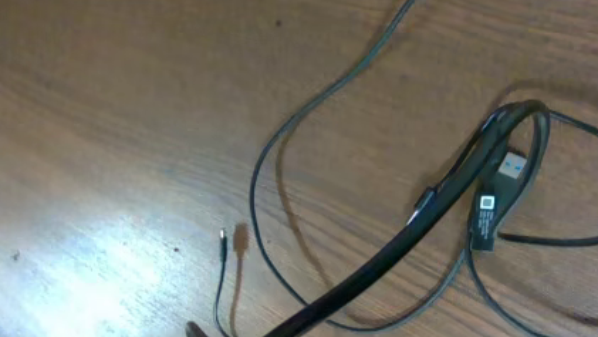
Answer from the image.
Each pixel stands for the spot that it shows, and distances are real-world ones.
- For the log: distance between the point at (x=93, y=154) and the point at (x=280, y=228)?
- 23.1 cm.
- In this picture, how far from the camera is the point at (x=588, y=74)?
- 27.8 cm.
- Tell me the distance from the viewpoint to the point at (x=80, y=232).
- 47.3 cm.
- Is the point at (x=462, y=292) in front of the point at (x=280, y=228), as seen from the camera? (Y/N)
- Y.
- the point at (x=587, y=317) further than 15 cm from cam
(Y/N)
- Y.
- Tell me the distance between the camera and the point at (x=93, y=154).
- 46.2 cm.
